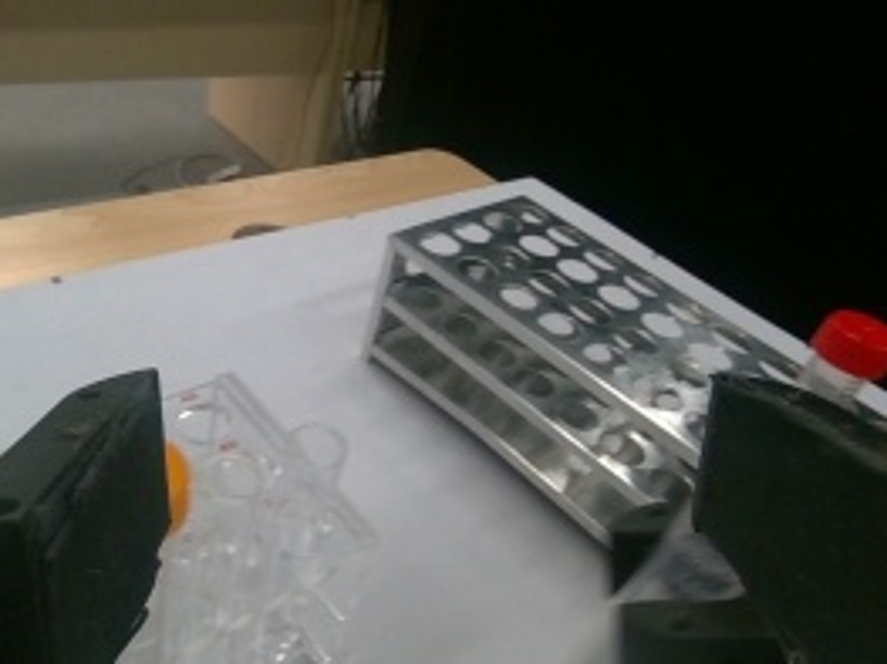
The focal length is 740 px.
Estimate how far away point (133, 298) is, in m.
0.38
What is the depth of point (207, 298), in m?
0.39
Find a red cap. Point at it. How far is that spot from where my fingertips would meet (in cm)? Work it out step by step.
Where the fingertips would meet: at (422, 417), depth ~ 11.2 cm
Red cap: at (854, 342), depth ~ 21.2 cm
Forward = object depth - fingertip depth = 21.2 - 11.2 = 10.0 cm
Right of the fingertips ~ 13.5 cm
Down from the fingertips ~ -2.0 cm
Total distance = sqrt(forward**2 + right**2 + down**2) = sqrt(10.0**2 + 13.5**2 + (-2.0)**2) = 16.9 cm
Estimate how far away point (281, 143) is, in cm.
196.5
